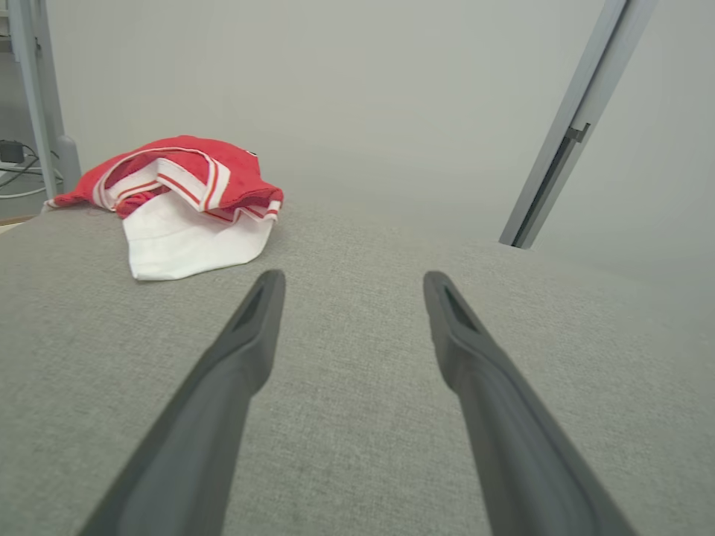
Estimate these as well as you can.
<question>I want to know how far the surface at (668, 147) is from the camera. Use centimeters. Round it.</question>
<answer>61 centimeters</answer>
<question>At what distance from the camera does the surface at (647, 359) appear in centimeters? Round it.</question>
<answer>29 centimeters</answer>
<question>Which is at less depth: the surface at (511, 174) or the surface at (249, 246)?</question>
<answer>the surface at (249, 246)</answer>
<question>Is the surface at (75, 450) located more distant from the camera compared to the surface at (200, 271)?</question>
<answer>no</answer>
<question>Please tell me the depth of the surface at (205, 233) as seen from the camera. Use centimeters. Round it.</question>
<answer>32 centimeters</answer>
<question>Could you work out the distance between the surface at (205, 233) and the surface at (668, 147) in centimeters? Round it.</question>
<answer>77 centimeters</answer>
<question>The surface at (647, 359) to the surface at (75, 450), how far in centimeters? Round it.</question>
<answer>39 centimeters</answer>
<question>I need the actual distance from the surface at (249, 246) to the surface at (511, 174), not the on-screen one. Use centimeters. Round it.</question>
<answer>56 centimeters</answer>
